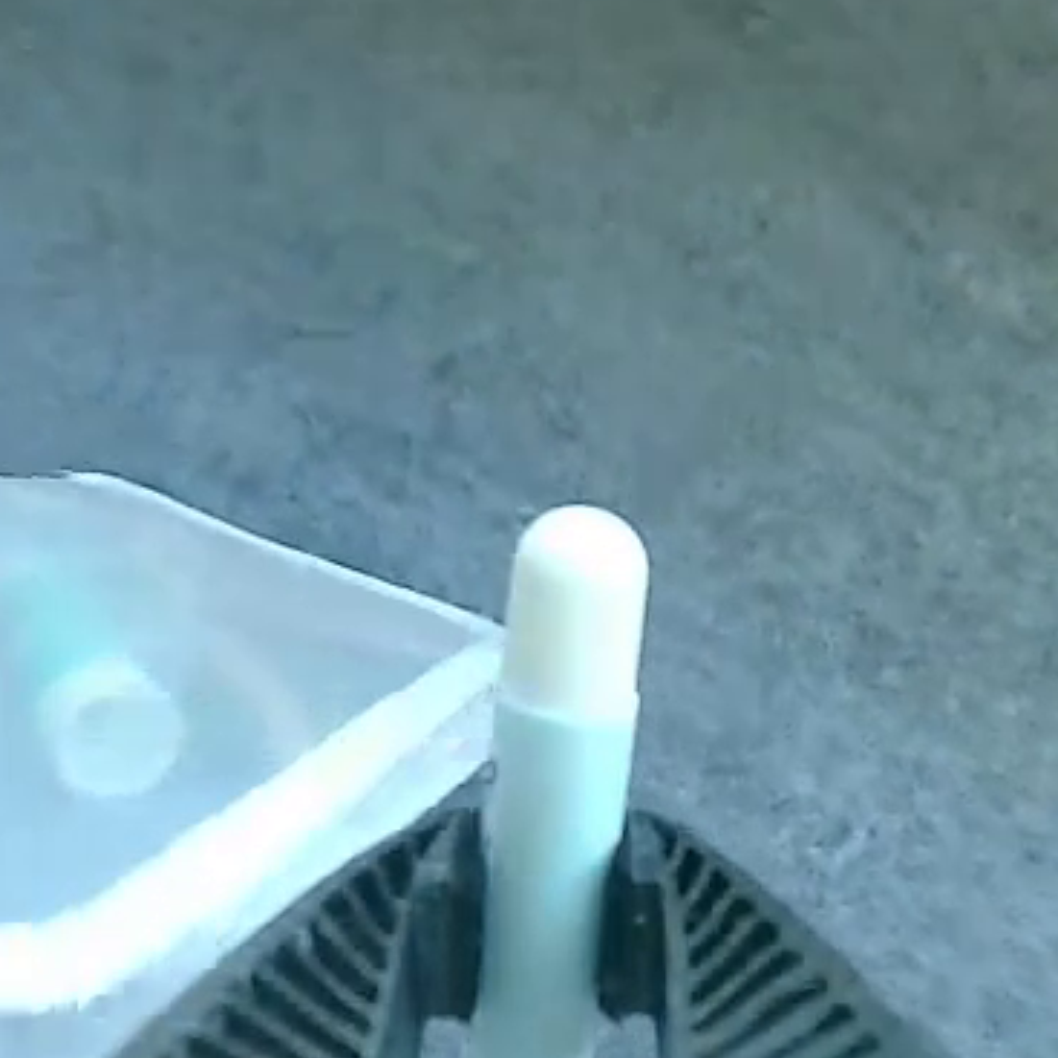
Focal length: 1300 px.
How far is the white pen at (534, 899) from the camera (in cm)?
12.0
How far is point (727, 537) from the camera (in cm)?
30.9
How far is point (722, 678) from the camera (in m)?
0.297
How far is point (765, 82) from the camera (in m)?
0.359
